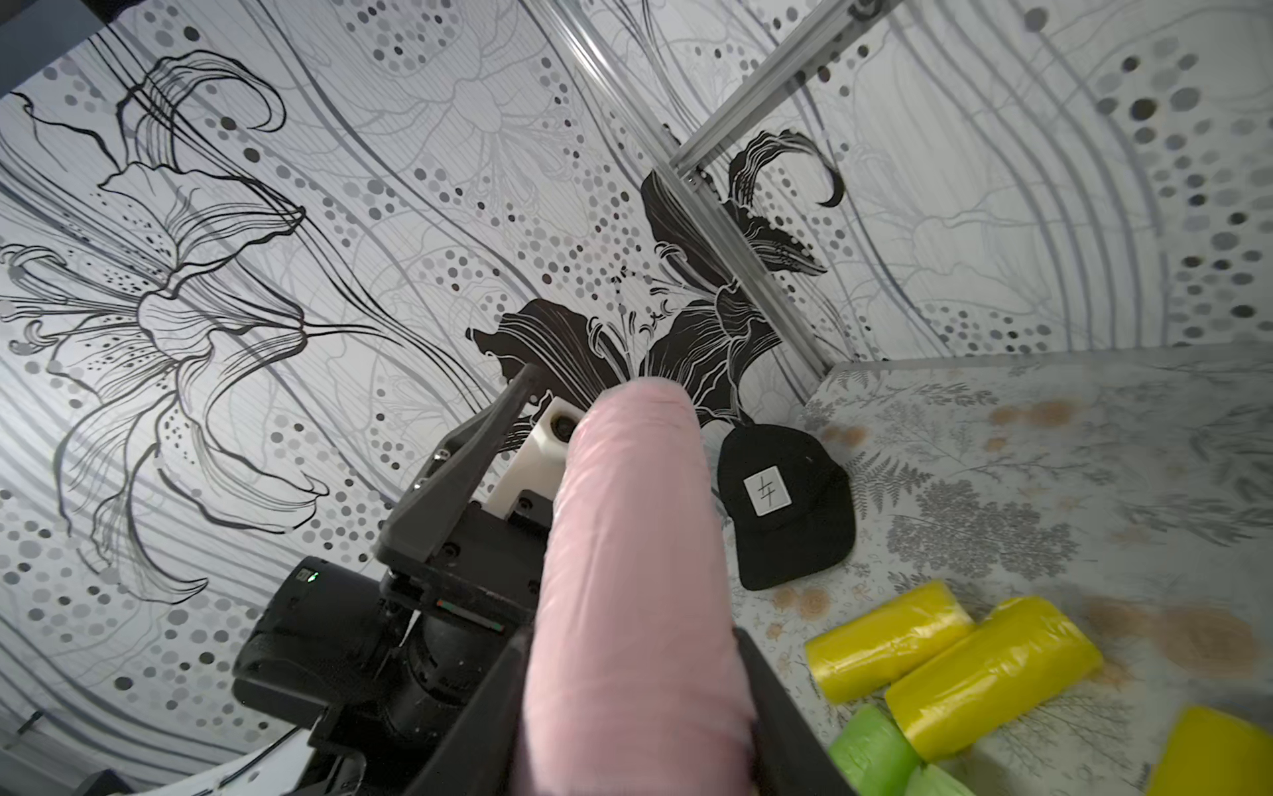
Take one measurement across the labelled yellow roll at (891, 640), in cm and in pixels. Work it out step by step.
Physical size ~ 13.3 cm
Edges: (815, 679), (961, 606)
Size in the image = sqrt((961 - 815)**2 + (679 - 606)**2) = 163 px
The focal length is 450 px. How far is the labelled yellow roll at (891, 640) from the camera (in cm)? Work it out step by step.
Depth = focal length * physical size / size in the image = 450 * 13.3 / 163 = 36.7 cm
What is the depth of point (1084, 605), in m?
0.34
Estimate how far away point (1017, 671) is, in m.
0.31
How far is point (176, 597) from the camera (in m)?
0.52
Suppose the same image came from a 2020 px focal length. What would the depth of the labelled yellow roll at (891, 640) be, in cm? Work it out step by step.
Depth = focal length * physical size / size in the image = 2020 * 13.3 / 163 = 164.8 cm
